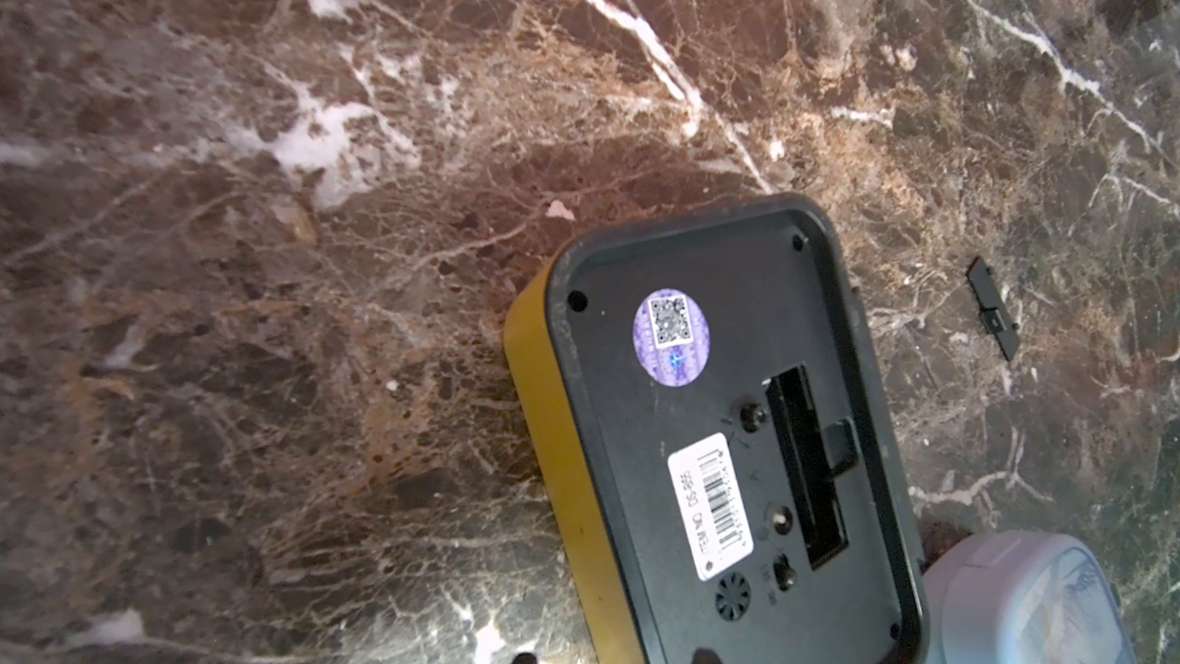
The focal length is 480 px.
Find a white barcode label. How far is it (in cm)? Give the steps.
Pixel: (702, 465)
Edges: (694, 443), (728, 568)
Apparent span = √((728 − 694)² + (568 − 443)²) = 130 px
True span ≈ 3.2 cm
Distance from the camera = focal length × true span / apparent span = 480 × 3.2 / 130 = 11.8 cm
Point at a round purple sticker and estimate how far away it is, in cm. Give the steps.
Pixel: (669, 325)
Edges: (671, 289), (671, 386)
Apparent span = 386 − 289 = 97 px
True span ≈ 2.4 cm
Distance from the camera = focal length × true span / apparent span = 480 × 2.4 / 97 = 11.9 cm
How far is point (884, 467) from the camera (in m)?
0.150
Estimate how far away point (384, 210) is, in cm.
12.8
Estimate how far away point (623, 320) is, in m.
0.117
